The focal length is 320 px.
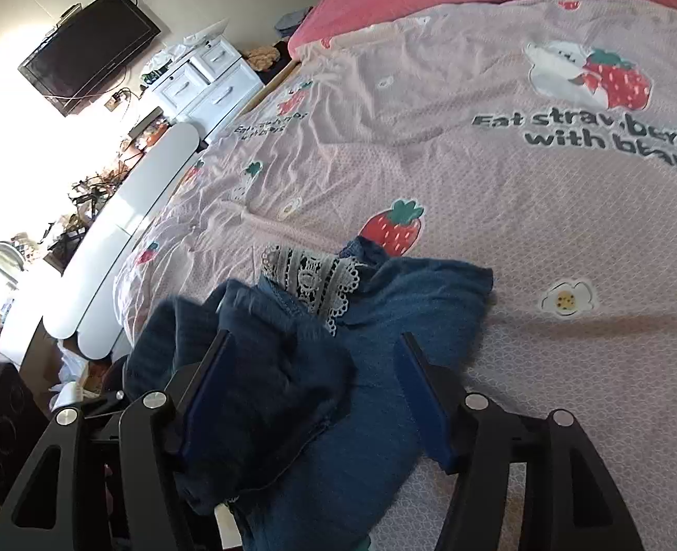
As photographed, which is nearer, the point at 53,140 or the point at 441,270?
the point at 441,270

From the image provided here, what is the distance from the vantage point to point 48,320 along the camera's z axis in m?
0.941

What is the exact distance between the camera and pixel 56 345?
111.4 cm

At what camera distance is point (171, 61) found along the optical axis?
46.98 inches

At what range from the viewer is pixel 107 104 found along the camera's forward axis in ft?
3.973

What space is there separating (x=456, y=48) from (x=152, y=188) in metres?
1.362

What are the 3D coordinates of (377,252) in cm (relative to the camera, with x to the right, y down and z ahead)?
(2.7, -1.6, 22.1)

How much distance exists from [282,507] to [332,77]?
64.0 cm

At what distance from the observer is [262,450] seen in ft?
0.485

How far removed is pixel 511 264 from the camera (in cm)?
17.6

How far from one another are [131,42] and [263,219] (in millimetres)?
1809

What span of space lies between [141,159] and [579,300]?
5.132ft

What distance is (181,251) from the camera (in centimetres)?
45.0

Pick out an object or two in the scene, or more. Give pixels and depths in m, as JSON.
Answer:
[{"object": "white footboard", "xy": [125, 212], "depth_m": 1.167}, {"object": "wall TV", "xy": [89, 51], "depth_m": 0.986}]

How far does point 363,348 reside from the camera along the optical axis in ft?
0.582

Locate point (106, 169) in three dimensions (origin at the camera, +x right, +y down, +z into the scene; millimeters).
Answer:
(-1228, -556, 1298)

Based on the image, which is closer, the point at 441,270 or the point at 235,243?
the point at 441,270

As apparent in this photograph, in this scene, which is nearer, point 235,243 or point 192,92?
point 235,243
